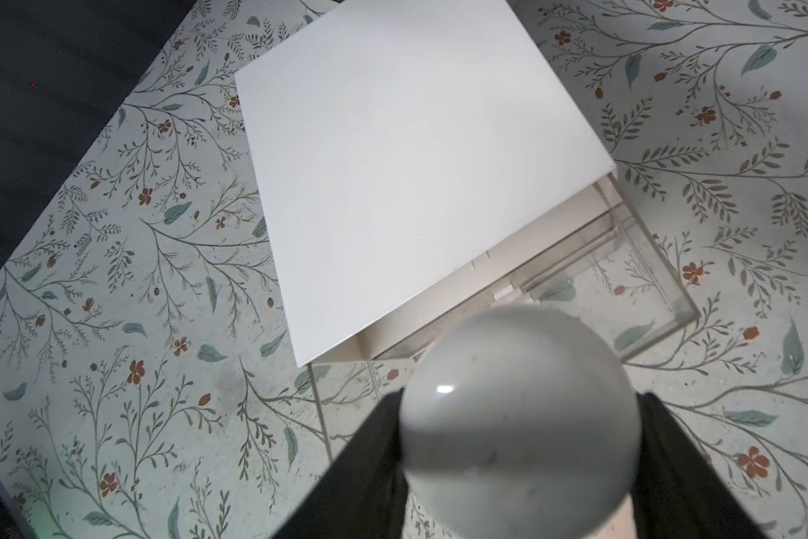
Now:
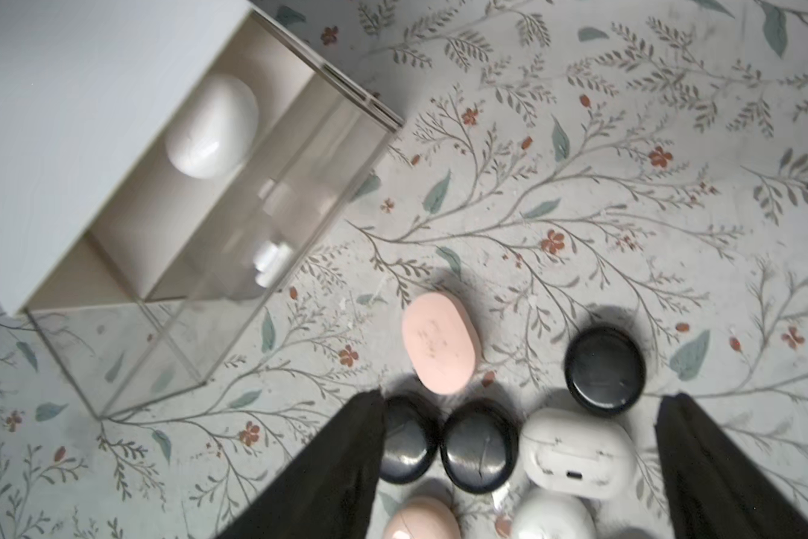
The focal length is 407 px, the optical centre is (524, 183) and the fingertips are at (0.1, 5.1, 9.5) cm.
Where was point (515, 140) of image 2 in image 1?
[738, 323]
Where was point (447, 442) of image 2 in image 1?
out of view
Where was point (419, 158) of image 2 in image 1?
[624, 290]
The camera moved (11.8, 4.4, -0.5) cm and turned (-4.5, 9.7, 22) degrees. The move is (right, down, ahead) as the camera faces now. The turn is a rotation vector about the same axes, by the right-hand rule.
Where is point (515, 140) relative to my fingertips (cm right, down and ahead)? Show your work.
Same point in image 1: (738, 323)
Lens distortion: small
With the camera's turn undone = (738, 323) rotated by (4.5, -9.7, -22) degrees = (682, 211)
Parallax in x = 682 - 515 = 167 px
Pixels from centre = 682 - 524 = 158 px
Depth = (focal length * move right - pixels from centre * move ahead) / parallax = (407 * 11.8 - 158 * (-0.5)) / 167 = (4802.6 - (-79)) / 167 = 4881.6 / 167 = 29.2 cm
Right of the camera: about -0.6 cm
Down from the camera: about -2.9 cm
From the fingertips = (right, down, depth) - fingertips = (-0.6, -2.9, 29.2) - (0.1, 5.1, 9.5) = (-0.7, -8.0, 19.7) cm
Is that point where the fingertips would close? no
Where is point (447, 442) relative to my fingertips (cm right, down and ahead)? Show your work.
Same point in image 1: out of view, so can't triangulate
Depth: about 24.8 cm
Right of the camera: about -4.7 cm
Down from the camera: about 14.8 cm
From the fingertips = (right, down, depth) - fingertips = (-4.7, 14.8, 24.8) - (0.1, 5.1, 9.5) = (-4.8, 9.7, 15.3) cm
Is that point where the fingertips would close? no
